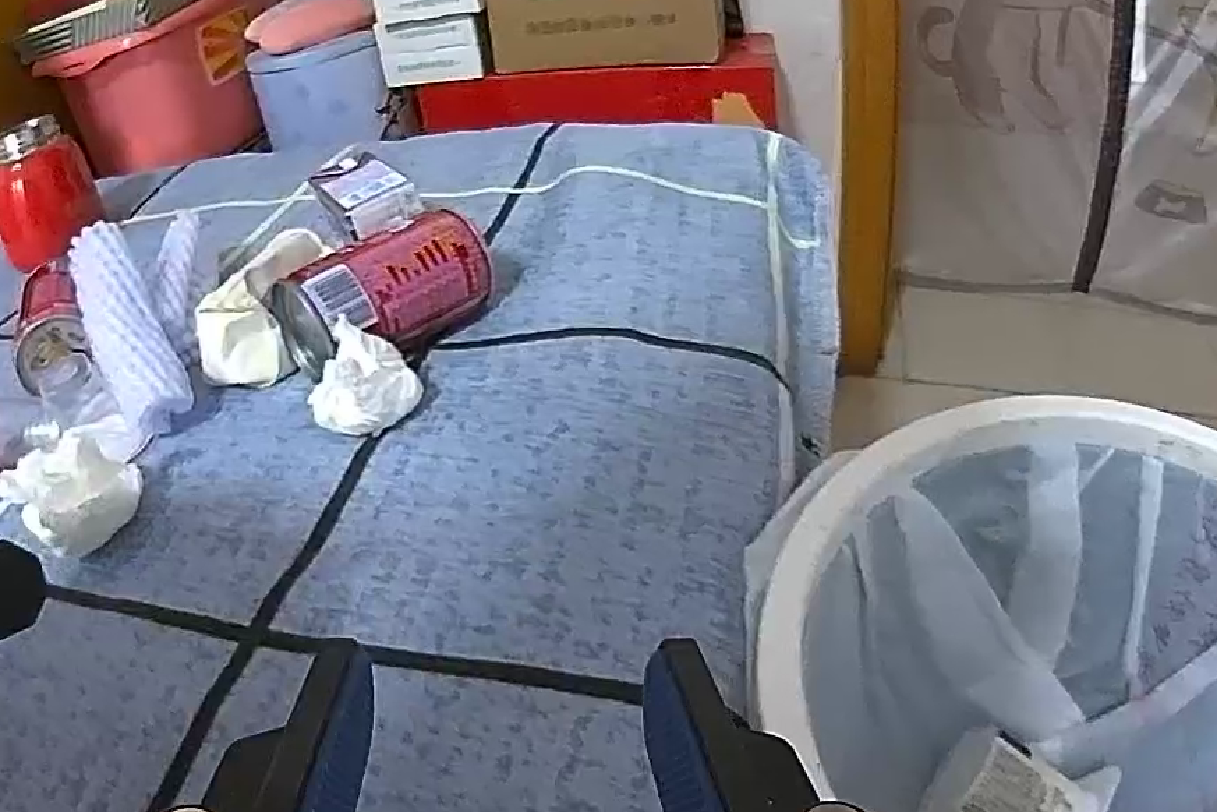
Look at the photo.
To bring the tissue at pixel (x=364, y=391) over to the white trash bin at pixel (x=1092, y=581), does the robot need to move it down or up in the image?
Options: up | down
down
Would the tissue be too wide for fingers opened to 21 mm?
Options: Yes | No
Yes
The white trash bin at pixel (x=1092, y=581) is the destination. Which way should the tissue be pushed: left or right?
Options: right | left
right
